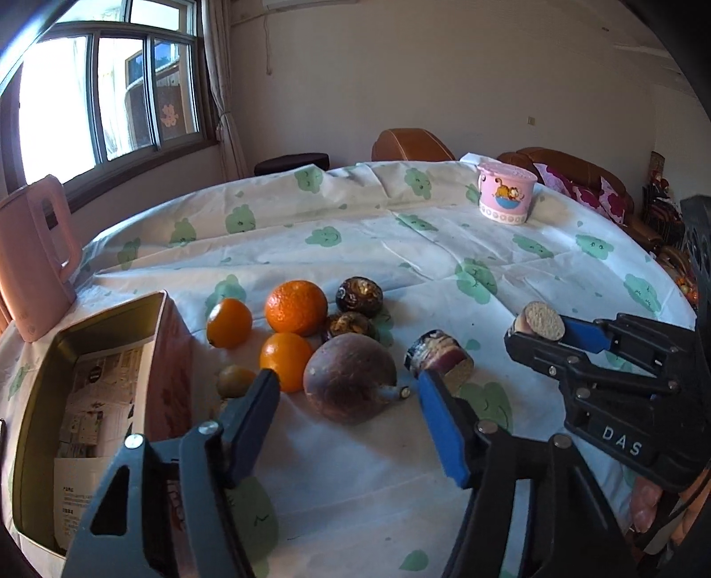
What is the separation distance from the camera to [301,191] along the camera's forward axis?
0.38m

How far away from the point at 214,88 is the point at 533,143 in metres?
2.97

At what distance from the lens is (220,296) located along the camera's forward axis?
24.4 cm

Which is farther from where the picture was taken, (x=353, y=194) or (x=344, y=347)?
(x=353, y=194)

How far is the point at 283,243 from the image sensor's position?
32.6 cm

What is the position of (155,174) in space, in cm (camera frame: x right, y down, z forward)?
(-114.4, -77.1, 117.8)

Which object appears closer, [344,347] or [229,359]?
[344,347]

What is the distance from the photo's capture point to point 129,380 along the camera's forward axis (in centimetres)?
16.1

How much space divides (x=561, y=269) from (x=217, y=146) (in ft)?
7.90

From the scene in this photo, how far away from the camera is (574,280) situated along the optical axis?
0.790ft

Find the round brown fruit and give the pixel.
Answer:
[349,378]

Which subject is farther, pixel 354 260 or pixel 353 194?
pixel 353 194

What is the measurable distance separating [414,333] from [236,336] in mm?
132

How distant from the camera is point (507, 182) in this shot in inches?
12.66

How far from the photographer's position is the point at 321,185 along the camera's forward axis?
0.38 m

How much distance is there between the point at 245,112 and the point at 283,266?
2.49 m

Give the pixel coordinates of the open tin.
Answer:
[88, 392]

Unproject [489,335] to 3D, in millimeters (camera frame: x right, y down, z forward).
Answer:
(109, 24, 188)

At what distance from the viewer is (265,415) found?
9.2 centimetres
